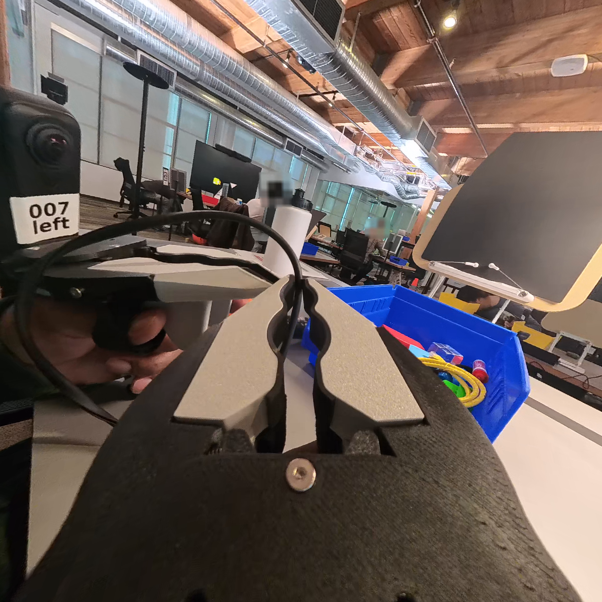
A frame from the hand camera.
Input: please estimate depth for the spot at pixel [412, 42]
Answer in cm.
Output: 323.0 centimeters
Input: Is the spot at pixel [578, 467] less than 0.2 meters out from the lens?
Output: no
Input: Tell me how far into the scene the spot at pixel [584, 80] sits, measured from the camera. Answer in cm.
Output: 299.5 centimeters
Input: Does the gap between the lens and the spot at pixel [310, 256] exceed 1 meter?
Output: yes
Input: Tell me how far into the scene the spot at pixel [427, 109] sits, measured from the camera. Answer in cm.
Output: 438.0 centimeters
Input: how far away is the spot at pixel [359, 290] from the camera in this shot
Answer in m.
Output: 0.396 meters
